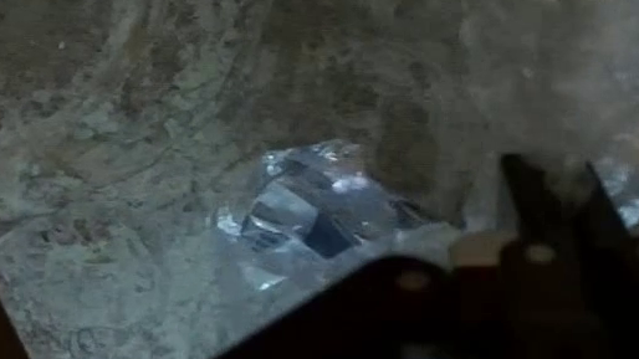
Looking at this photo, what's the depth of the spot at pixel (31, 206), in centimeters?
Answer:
About 39.1 centimeters
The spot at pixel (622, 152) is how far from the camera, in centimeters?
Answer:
About 16.8 centimeters
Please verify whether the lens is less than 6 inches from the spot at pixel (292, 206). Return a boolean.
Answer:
False
